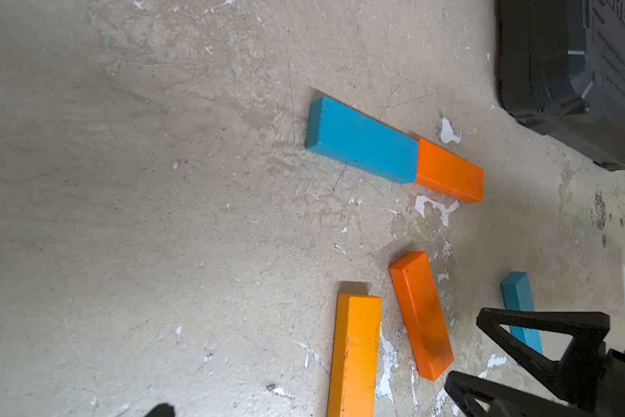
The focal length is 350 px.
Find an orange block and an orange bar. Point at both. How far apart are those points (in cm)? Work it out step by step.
Orange block: at (412, 274), depth: about 25.2 cm
Orange bar: at (447, 174), depth: about 28.1 cm
Gap in the image plane: about 8.0 cm
Depth gap = 28.1 - 25.2 = 2.9 cm
Straight-line distance = sqrt(gap in the image plane^2 + depth gap^2) = sqrt(8.0^2 + 2.9^2) = 8.5 cm
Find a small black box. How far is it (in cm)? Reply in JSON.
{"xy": [583, 82], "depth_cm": 30.8}
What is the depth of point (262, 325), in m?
0.197
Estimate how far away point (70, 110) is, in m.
0.148
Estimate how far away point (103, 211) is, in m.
0.154
